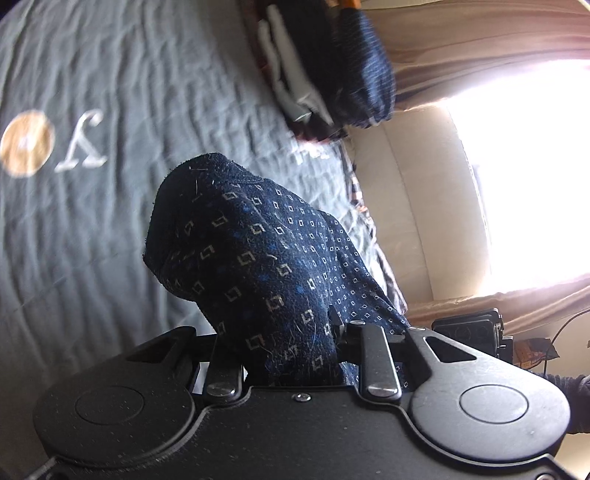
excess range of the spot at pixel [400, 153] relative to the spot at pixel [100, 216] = 113.2 cm
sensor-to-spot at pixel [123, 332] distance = 15.4 cm
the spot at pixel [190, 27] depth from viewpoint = 31.5 cm
